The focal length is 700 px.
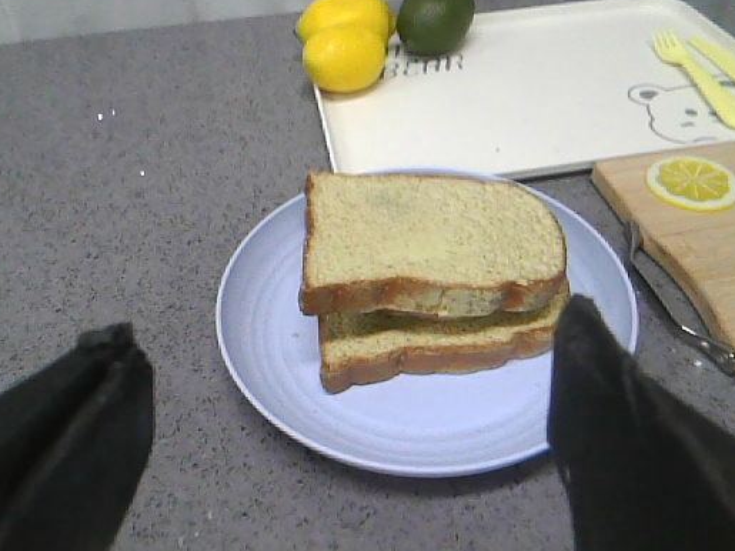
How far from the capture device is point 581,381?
10.1 cm

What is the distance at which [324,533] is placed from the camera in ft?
1.060

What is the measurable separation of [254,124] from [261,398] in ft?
0.980

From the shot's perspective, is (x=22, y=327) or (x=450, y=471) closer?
(x=450, y=471)

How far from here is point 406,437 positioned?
35.0cm

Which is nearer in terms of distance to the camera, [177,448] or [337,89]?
[177,448]

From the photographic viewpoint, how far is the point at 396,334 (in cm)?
36.9

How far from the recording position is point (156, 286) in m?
0.440

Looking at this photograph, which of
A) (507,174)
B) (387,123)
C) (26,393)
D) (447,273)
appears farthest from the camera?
(387,123)

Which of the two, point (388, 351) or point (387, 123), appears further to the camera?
point (387, 123)

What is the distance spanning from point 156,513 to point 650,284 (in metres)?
0.293

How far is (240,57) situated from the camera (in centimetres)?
66.7

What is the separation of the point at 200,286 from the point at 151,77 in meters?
0.297

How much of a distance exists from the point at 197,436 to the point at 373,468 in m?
0.101

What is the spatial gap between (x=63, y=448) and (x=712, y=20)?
0.748 m

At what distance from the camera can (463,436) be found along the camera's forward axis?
1.145 feet

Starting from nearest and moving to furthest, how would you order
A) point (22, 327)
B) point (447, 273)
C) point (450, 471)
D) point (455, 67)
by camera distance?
point (450, 471) → point (447, 273) → point (22, 327) → point (455, 67)

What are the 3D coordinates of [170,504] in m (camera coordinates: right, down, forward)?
(-0.091, 0.106, 0.336)

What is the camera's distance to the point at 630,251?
0.430m

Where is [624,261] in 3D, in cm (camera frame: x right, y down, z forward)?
(15.8, -0.9, 43.3)

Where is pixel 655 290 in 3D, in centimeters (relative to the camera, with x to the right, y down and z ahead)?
(16.8, 0.8, 41.2)

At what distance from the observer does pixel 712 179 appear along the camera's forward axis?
0.456 meters

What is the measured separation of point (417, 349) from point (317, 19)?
0.357m
